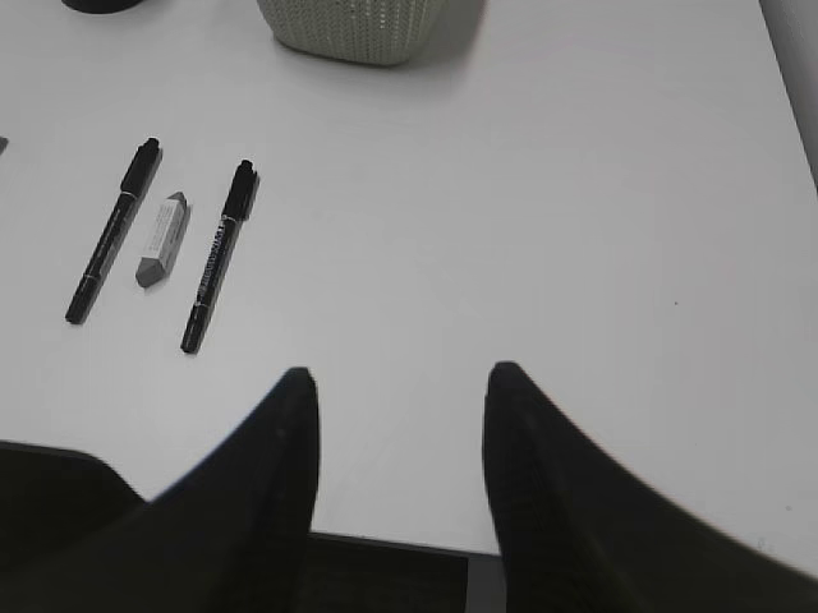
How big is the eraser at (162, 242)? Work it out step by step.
Physical size: about 6.4 cm
Edge pixels: (146, 288), (181, 193)
Size in the image = sqrt((181 - 146)^2 + (288 - 193)^2) = 101 px
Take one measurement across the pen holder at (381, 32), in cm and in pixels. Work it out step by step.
Physical size: about 11.7 cm
Edge pixels: (274, 32), (430, 32)
Size in the image = 430 - 274 = 156 px
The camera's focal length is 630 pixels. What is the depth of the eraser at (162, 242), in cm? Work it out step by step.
Depth = focal length * physical size / size in the image = 630 * 6.4 / 101 = 39.9 cm
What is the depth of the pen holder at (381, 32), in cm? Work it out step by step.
Depth = focal length * physical size / size in the image = 630 * 11.7 / 156 = 47.2 cm
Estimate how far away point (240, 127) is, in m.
0.445
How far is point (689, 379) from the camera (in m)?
0.362
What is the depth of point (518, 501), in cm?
9.7
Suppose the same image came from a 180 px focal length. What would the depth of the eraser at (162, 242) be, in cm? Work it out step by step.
Depth = focal length * physical size / size in the image = 180 * 6.4 / 101 = 11.4 cm
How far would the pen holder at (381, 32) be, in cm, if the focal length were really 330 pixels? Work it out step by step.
Depth = focal length * physical size / size in the image = 330 * 11.7 / 156 = 24.7 cm
